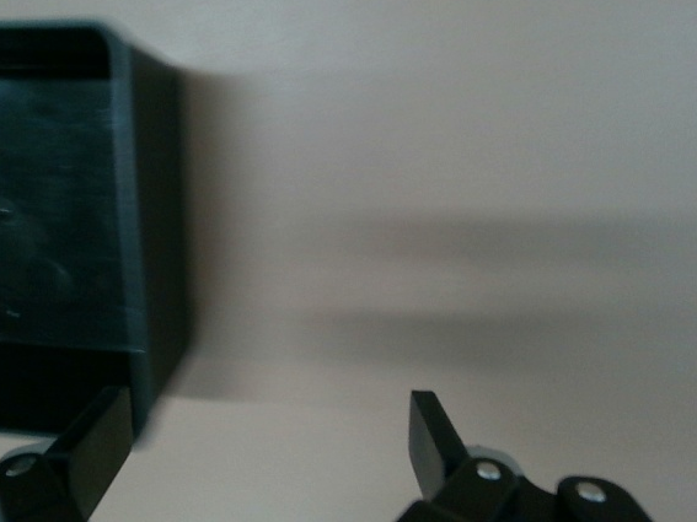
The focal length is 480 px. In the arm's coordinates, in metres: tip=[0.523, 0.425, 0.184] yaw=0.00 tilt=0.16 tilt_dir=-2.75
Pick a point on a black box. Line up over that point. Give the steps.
Black box: at (48, 251)
Going straight down, the gripper lands at: (327, 267)
Gap right in the picture: about -0.202 m
Gap up in the picture: about 0.013 m
Picture right, in the arm's axes = (cos(yaw), sin(yaw)) = (cos(0.00), sin(0.00)) = (1.000, 0.000)
Picture up, in the arm's axes = (-sin(yaw), cos(yaw)) = (0.000, 1.000)
Move = gap right * picture right + gap up * picture up = -0.202 * (1.000, 0.000) + 0.013 * (0.000, 1.000) = (-0.202, 0.013) m
Target = tip + move = (0.523, 0.425) + (-0.202, 0.013) = (0.321, 0.438) m
Distance to move = sqrt((-0.202)^2 + 0.013^2) = 0.202 m
Lined up before moving (within 0.02 m)? 0.202 >= 0.02, so no
